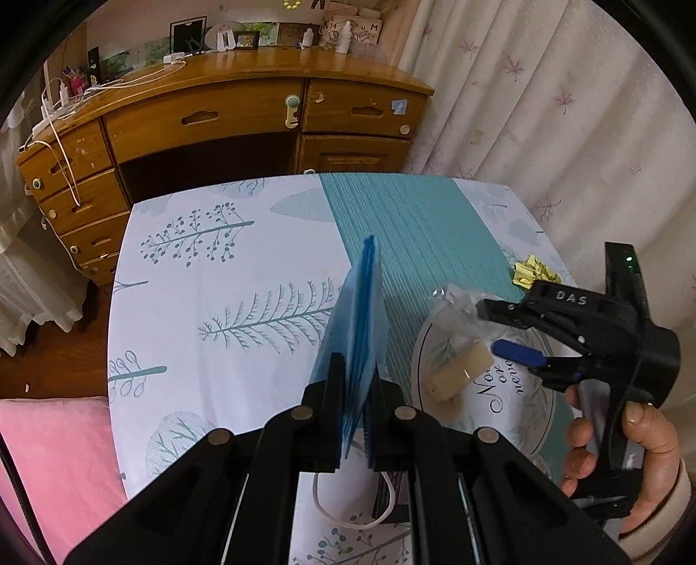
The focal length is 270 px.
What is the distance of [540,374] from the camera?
0.633ft

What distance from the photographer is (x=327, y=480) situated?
0.163 metres

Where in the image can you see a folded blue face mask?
[357,322]

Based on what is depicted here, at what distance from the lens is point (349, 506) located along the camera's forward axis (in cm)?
15.4

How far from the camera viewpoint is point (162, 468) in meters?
0.135

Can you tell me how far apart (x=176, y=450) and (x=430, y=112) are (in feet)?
2.795

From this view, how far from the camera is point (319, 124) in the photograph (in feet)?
1.860

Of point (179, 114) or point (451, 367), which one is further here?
point (179, 114)

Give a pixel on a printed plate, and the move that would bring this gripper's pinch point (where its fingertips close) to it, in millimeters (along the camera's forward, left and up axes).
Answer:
[500, 417], offset (81, -151, -86)

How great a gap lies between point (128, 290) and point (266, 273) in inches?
5.66

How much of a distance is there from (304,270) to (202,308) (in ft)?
0.328

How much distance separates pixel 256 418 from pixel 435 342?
0.169 m

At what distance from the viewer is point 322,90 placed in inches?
19.14

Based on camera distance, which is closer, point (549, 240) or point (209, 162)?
point (549, 240)

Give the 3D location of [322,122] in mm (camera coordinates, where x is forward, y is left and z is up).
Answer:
(568, 60, 428)

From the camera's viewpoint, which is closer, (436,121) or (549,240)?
(549,240)

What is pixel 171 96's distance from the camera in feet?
1.178

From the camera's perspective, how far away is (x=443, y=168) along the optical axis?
0.633m

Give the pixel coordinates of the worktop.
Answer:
(196, 304)

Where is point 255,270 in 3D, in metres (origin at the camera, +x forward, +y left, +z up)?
(0.238, 0.085, 0.023)
